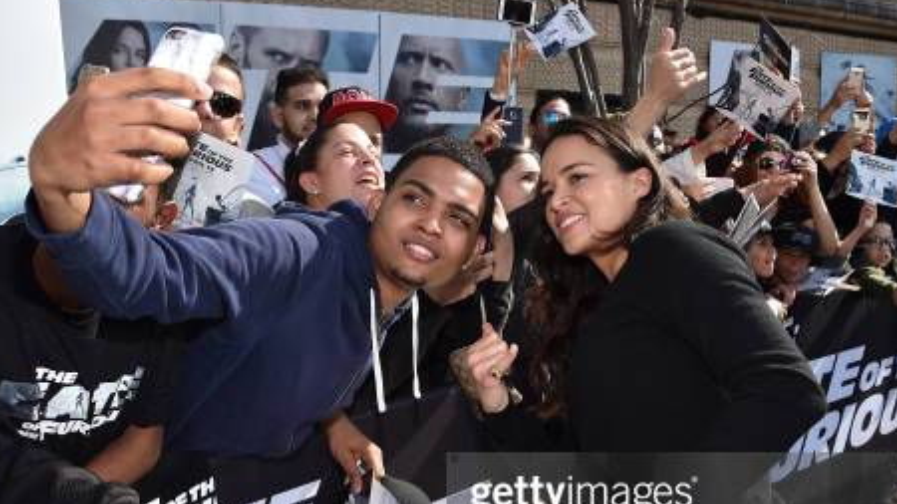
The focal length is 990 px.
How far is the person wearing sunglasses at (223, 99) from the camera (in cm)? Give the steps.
Edges: (230, 57), (221, 140)
Real span ≈ 33.0 cm
Apparent span = √((230 − 221)² + (140 − 57)²) = 83 px
Distance = focal length × real span ÷ apparent span = 990 × 33.0 ÷ 83 = 393.6 cm
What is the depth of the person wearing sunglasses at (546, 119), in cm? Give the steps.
Edges: (528, 138), (568, 99)
Real span ≈ 35.4 cm
Apparent span = √((568 − 528)² + (138 − 99)²) = 56 px
Distance = focal length × real span ÷ apparent span = 990 × 35.4 ÷ 56 = 625.8 cm
